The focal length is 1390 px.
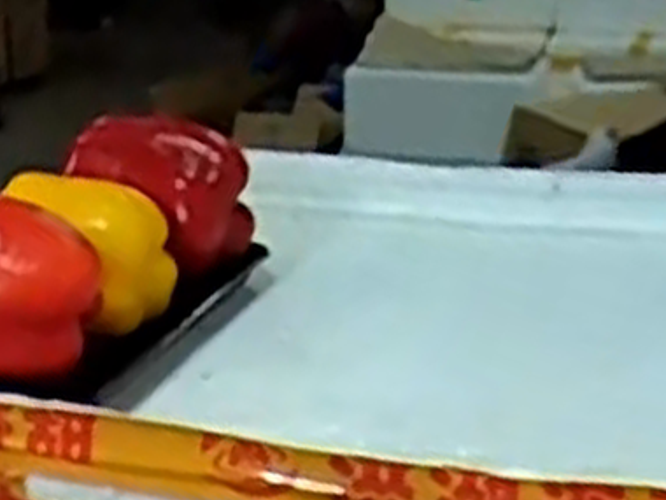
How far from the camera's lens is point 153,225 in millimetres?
754

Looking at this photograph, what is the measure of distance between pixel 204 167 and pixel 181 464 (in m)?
0.253

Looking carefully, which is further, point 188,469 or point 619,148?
point 619,148

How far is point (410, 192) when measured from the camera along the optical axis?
3.144ft

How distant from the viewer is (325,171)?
1.009 metres

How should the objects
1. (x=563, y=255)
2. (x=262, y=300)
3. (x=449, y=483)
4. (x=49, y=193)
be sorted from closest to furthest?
(x=449, y=483), (x=49, y=193), (x=262, y=300), (x=563, y=255)

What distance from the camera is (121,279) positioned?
28.70 inches

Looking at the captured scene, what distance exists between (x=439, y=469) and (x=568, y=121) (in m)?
1.528

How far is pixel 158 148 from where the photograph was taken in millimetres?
804

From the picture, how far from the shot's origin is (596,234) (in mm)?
931

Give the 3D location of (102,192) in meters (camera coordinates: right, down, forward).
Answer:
(-0.125, -0.031, 0.746)

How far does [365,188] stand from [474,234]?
8.6cm

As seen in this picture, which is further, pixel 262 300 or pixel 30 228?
pixel 262 300

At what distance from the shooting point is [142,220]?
74.6 cm

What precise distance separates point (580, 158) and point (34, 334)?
5.081 feet

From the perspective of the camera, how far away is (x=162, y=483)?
1.995 feet

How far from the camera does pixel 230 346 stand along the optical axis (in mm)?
753

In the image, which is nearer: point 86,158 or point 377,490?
point 377,490

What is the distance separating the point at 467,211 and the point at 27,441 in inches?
16.33

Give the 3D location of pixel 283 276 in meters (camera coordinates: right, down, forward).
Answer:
(-0.031, 0.016, 0.864)

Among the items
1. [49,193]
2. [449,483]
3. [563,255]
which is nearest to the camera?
[449,483]

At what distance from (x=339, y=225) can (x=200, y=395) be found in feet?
0.877

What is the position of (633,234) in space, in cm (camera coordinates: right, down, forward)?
(19.3, -1.1, 92.9)
